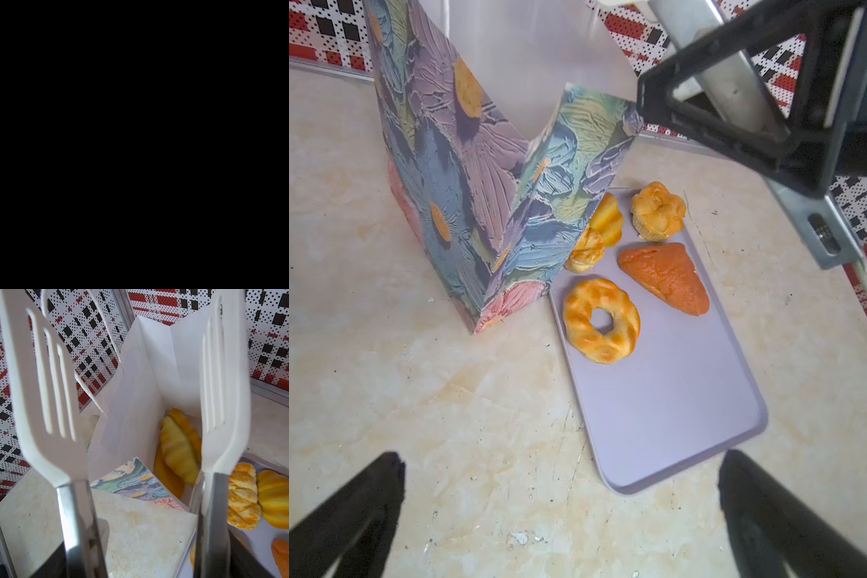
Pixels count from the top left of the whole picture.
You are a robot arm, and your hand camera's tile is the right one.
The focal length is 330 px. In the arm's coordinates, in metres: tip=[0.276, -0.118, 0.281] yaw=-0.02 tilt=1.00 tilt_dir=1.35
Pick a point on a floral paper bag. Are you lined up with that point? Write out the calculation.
Floral paper bag: at (472, 190)
Spot straight below the gripper: (478, 477)
Offset right in the picture ≈ -0.038 m
Offset up in the picture ≈ 0.153 m
Picture right, in the arm's axes = (cos(yaw), sin(yaw)) = (cos(-0.02), sin(-0.02)) = (1.000, -0.020)
Picture up, in the arm's axes = (-sin(yaw), cos(yaw)) = (0.020, 1.000)
Move = offset right × picture right + offset up × picture up = -0.038 × (1.000, -0.020) + 0.153 × (0.020, 1.000) = (-0.035, 0.154) m
Target = tip + move = (0.276, -0.118) + (-0.035, 0.154) = (0.241, 0.036) m
Length of the move = √((-0.035)² + 0.154²) = 0.158 m
Lined up (within 0.02 m)? 0.158 ≥ 0.02, so no
